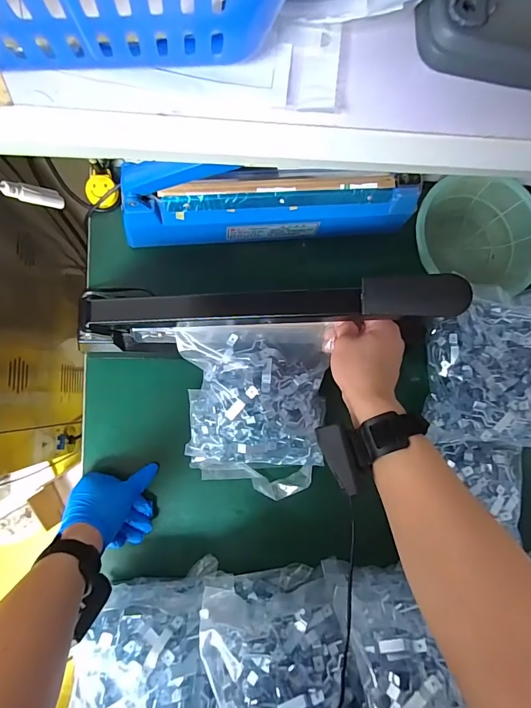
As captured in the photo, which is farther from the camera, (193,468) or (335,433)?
(193,468)

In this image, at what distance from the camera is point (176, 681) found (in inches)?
16.42

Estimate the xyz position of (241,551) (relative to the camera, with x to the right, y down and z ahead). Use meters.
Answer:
(-0.032, 0.265, 0.544)

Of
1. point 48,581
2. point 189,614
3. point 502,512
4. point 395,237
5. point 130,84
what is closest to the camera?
point 130,84

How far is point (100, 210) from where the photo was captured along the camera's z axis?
575mm

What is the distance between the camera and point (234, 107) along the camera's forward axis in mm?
132

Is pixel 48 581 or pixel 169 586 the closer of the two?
pixel 48 581

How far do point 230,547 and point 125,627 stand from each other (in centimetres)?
15.5

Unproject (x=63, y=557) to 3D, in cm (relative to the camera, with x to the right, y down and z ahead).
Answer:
(-19.5, 19.6, 39.0)

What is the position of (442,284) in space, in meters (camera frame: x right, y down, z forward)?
(0.161, -0.063, 0.368)

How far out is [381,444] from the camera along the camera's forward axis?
36.2 centimetres

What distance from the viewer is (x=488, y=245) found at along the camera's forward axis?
63.5 centimetres

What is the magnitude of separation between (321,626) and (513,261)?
0.575 m

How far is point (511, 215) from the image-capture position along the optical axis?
2.041 ft

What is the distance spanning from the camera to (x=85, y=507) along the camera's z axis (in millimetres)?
468

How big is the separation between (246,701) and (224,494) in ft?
0.720

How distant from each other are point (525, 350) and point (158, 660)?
53.6cm

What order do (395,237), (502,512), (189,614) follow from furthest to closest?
(395,237), (502,512), (189,614)

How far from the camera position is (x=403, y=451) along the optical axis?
35.9 centimetres

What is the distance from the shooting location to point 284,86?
13.4 cm

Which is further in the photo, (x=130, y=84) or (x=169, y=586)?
(x=169, y=586)

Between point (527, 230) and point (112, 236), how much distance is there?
61.7 centimetres

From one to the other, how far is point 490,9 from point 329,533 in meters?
0.530
